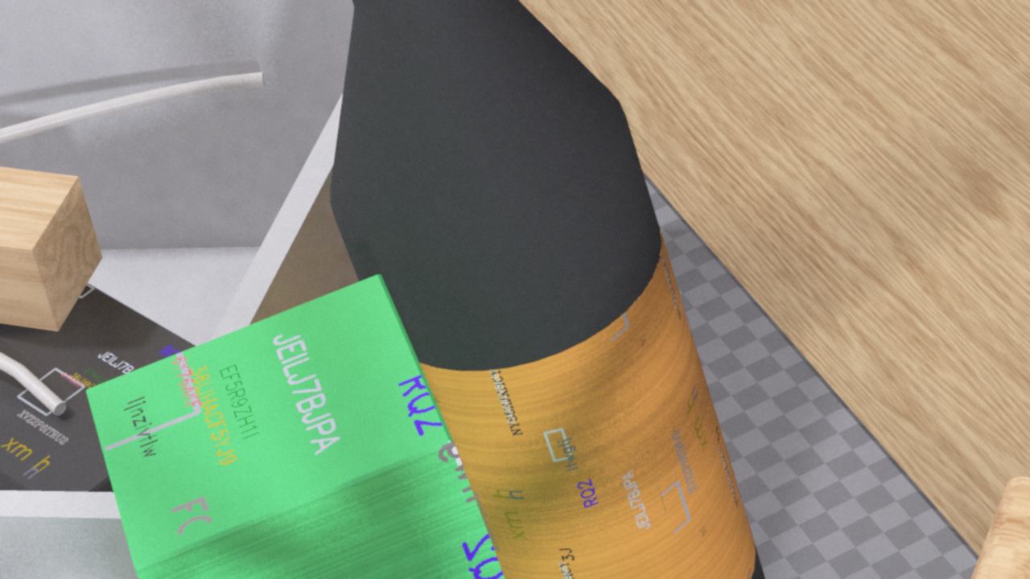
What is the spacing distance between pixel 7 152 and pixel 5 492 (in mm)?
290

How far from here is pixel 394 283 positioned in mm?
734

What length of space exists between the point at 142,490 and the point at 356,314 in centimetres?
6.5

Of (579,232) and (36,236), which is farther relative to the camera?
(36,236)

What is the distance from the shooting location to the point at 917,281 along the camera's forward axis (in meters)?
1.916

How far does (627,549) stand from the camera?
0.780 meters

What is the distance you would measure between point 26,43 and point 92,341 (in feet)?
0.509

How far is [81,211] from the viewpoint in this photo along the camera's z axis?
935mm

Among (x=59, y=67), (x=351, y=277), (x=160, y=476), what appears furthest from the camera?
(x=59, y=67)

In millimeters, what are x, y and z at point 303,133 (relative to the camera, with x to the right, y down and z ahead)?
(-71, -53, 1024)

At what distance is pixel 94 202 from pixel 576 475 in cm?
36.3

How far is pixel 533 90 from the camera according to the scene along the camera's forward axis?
2.350 feet

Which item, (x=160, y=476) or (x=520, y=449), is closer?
(x=160, y=476)

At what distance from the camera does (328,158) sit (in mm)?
885

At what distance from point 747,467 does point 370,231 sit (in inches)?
8.83

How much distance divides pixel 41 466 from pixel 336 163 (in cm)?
18.6

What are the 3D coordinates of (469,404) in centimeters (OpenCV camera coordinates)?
(-1.1, 2.9, 75.1)

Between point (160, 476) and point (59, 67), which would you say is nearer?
point (160, 476)

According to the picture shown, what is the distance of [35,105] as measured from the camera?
1053 millimetres

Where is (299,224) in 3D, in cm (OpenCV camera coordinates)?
(-6.1, -1.8, 86.4)

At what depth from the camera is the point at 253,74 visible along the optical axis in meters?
0.981

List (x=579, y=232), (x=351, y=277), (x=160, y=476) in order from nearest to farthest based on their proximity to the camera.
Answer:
(x=160, y=476) < (x=579, y=232) < (x=351, y=277)

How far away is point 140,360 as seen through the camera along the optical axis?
2.976 ft
